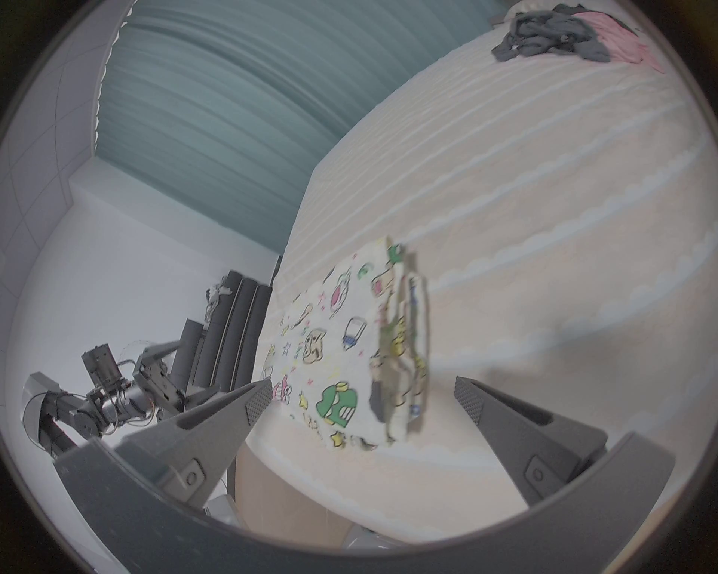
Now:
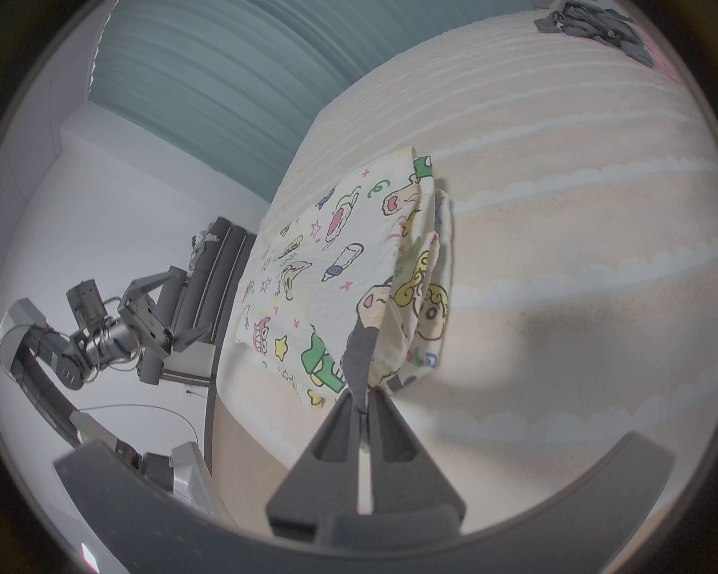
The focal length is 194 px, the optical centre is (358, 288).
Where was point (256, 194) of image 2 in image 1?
[264, 246]
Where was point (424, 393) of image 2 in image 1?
[414, 434]
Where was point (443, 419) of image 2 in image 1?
[429, 452]
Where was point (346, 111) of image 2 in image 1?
[337, 173]
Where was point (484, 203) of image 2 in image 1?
[451, 281]
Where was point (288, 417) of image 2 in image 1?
[316, 460]
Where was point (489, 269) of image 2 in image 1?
[455, 339]
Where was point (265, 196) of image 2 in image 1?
[273, 248]
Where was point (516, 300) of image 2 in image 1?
[475, 363]
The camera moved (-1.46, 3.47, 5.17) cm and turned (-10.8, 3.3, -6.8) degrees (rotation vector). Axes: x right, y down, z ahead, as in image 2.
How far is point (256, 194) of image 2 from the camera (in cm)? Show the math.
Same point in image 1: (264, 246)
Lens distortion: too large to triangulate
Depth by eye ≈ 191.5 cm
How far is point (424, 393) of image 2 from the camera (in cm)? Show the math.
Same point in image 1: (414, 434)
Lens distortion: too large to triangulate
Depth by eye ≈ 10.6 cm
